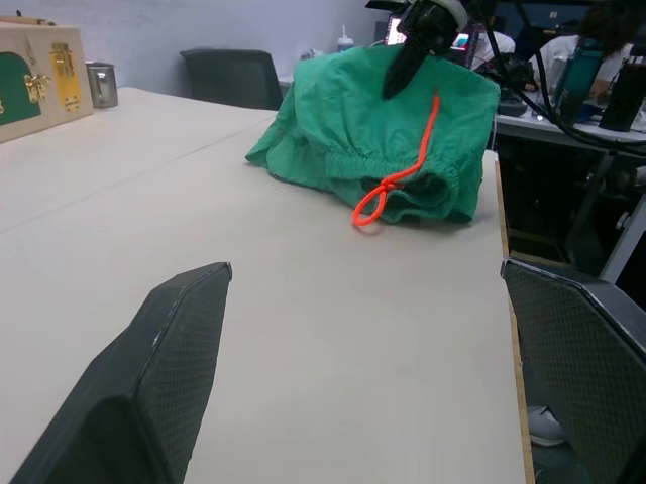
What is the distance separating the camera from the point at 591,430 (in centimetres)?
6.8

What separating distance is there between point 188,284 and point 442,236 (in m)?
0.32

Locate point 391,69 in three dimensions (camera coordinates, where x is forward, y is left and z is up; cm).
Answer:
(42.3, -7.3, 18.4)

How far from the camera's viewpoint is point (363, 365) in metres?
0.22

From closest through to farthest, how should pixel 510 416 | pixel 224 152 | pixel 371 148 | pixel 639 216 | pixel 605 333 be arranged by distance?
pixel 605 333 → pixel 510 416 → pixel 371 148 → pixel 224 152 → pixel 639 216

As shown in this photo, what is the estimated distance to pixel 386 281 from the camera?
0.29m

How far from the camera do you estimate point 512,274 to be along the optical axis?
0.313 feet

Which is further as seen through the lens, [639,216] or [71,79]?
[639,216]

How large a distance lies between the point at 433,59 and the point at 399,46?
4.0 centimetres

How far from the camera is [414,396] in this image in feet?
0.66

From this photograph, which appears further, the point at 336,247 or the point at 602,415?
the point at 336,247

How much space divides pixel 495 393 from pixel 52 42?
2.182ft

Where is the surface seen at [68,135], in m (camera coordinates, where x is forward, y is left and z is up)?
(0.535, 0.346, 0.144)

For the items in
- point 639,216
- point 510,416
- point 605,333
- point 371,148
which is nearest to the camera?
point 605,333

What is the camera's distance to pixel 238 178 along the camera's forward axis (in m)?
0.45

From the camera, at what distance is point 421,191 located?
0.38 metres

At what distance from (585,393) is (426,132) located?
358 millimetres

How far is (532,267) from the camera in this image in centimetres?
8.8

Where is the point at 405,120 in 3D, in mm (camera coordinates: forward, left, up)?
(416, -86, 127)

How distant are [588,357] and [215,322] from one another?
73mm

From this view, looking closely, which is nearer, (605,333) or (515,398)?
(605,333)

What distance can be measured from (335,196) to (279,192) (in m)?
0.06

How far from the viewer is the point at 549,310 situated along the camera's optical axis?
0.262ft
